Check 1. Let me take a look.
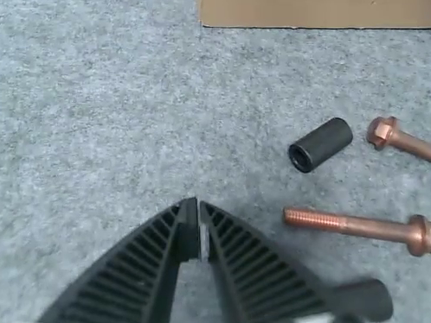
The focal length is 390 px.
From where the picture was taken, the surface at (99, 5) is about 266 mm away.
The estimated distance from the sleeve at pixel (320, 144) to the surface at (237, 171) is 47 mm.
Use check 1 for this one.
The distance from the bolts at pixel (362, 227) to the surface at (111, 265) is 138 mm.
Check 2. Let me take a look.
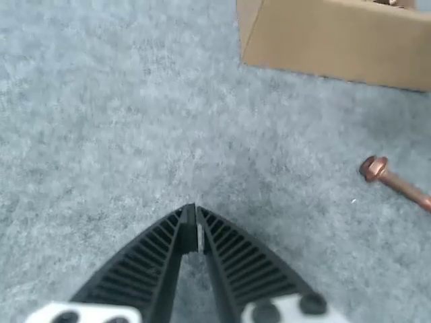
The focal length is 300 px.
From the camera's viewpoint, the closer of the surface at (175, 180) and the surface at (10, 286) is the surface at (10, 286).
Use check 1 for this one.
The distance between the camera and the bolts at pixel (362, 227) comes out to 194 mm.
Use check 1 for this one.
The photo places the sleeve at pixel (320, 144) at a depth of 207 mm.
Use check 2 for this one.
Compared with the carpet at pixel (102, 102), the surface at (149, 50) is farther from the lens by 32 mm.
